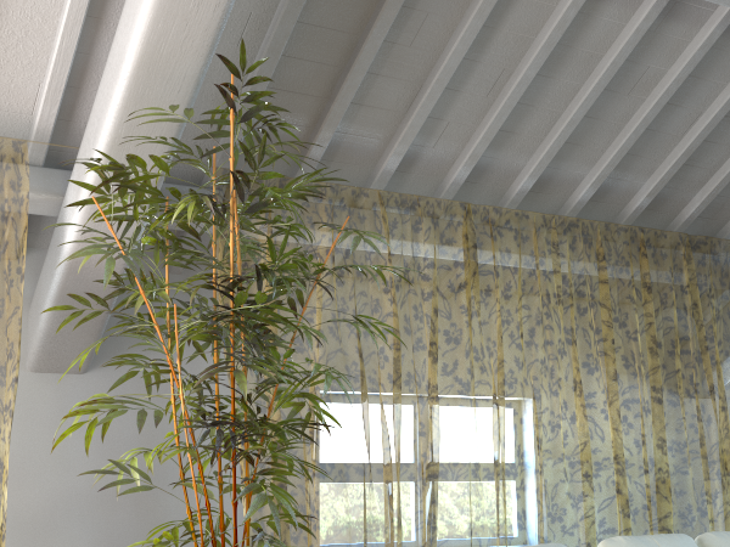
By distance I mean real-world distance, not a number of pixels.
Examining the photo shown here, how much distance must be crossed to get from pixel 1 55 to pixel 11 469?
205cm

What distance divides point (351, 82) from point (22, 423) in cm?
236

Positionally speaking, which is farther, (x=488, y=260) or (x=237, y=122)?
(x=488, y=260)

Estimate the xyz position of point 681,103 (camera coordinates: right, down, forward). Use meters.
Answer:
(1.75, -0.94, 5.84)

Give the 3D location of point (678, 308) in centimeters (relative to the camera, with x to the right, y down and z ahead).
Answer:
(351, 39, 1184)

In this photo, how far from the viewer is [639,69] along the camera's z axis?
5559 millimetres

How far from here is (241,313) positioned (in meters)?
3.62

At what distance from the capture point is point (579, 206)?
20.6ft

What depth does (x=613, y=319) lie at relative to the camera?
1142 cm

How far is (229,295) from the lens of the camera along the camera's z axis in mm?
3817

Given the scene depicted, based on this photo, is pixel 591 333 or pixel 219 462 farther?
pixel 591 333

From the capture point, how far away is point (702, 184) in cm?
647

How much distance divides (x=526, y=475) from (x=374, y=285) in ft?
8.18

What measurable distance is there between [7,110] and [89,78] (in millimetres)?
398

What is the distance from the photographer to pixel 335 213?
10940 millimetres

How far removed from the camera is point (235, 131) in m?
3.97

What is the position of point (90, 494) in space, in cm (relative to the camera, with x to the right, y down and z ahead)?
(-139, 112, 562)

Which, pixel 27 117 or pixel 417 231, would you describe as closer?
pixel 27 117

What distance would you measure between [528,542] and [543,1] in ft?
21.9

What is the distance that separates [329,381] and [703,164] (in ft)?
11.4

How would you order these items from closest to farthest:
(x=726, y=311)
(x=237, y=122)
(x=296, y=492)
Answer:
1. (x=237, y=122)
2. (x=296, y=492)
3. (x=726, y=311)

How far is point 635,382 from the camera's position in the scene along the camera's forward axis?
11.2 metres

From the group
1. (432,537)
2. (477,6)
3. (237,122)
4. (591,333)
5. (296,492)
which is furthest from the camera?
(432,537)
